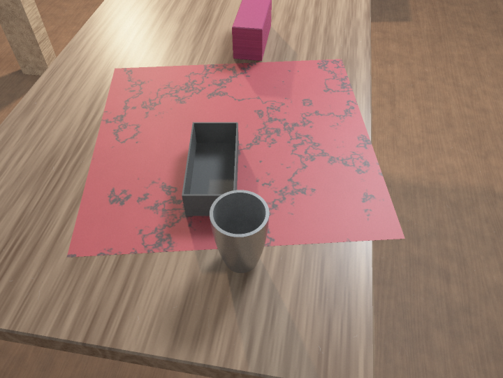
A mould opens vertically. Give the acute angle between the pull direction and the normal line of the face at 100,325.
about 0°
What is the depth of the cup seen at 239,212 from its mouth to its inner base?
about 3.0 in
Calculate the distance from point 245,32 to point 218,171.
about 10.1 in
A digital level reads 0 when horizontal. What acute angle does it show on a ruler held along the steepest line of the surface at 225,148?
about 0°
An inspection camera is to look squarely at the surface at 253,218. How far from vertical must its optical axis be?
about 84°
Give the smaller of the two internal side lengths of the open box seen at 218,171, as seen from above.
about 2.1 in
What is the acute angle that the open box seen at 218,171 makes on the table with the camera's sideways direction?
about 90°
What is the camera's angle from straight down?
about 41°
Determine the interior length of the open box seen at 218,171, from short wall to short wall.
about 4.7 in
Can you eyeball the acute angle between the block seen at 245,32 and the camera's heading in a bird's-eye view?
about 10°
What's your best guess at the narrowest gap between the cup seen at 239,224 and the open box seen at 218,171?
about 1.3 in
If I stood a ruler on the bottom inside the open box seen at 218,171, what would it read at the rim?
about 1.3 in
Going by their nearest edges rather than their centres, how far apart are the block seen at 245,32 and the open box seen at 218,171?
about 7.7 in
